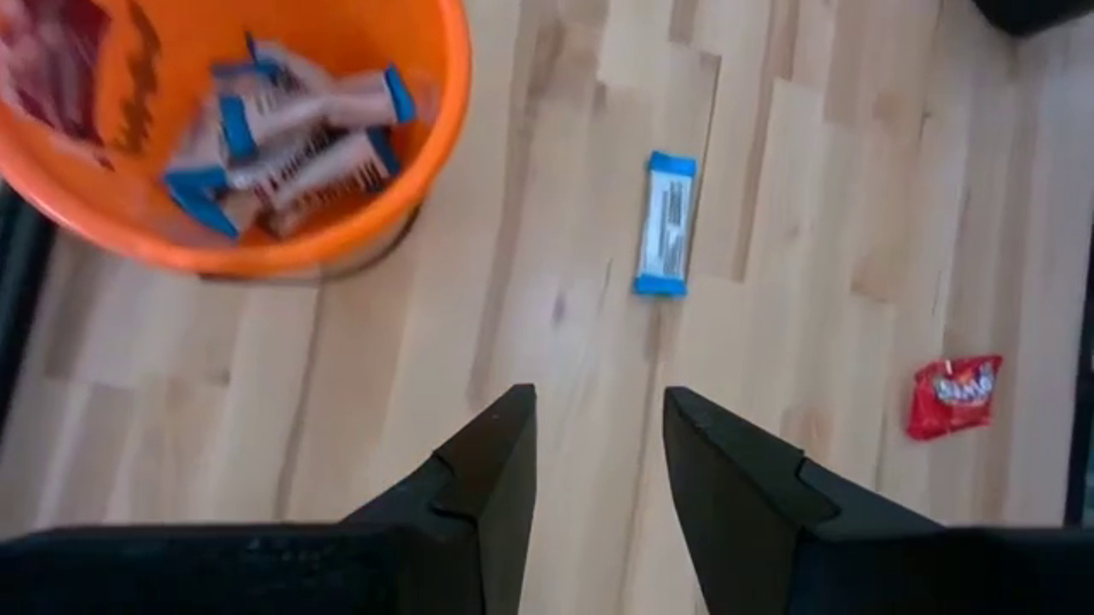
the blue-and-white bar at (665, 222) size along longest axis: 96 mm
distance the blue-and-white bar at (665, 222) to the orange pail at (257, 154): 240 mm
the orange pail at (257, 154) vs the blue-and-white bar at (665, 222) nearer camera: the orange pail
